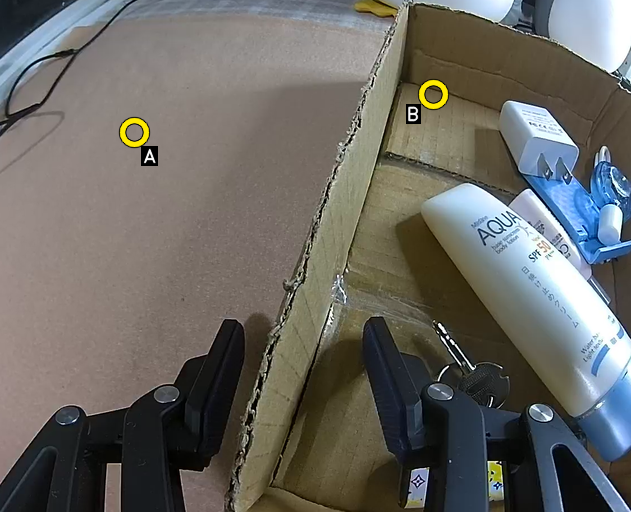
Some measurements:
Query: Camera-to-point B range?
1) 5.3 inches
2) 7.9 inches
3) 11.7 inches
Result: 2) 7.9 inches
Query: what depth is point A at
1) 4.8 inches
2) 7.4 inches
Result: 2) 7.4 inches
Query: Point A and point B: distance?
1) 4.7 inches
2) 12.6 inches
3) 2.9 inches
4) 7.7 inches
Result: 4) 7.7 inches
